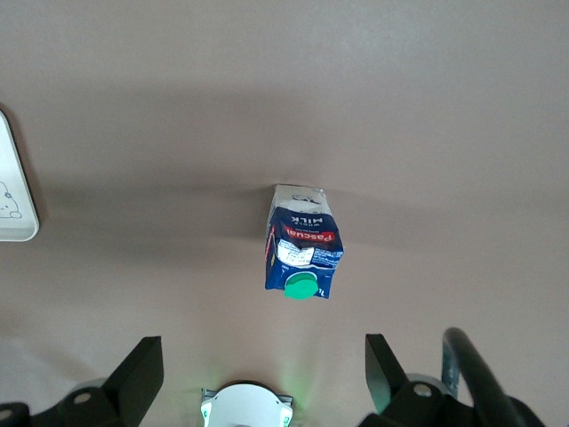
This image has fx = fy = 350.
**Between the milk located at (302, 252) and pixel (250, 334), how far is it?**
about 372 mm

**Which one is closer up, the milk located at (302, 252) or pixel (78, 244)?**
the milk located at (302, 252)

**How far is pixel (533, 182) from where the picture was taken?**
about 505 mm

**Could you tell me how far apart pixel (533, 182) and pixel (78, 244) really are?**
about 723 mm

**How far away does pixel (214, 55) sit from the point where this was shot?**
about 446 mm

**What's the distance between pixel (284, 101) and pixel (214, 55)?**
about 108 mm

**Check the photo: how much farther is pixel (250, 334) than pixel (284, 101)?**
about 172 mm

